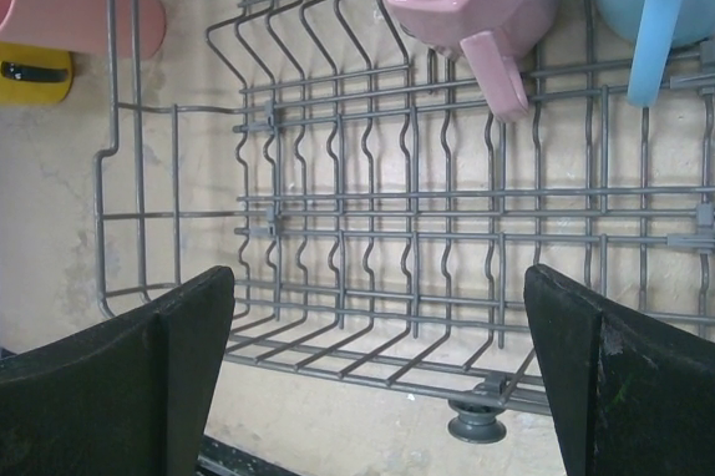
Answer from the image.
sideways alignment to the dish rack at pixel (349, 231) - left by 23mm
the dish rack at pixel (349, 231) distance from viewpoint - 364mm
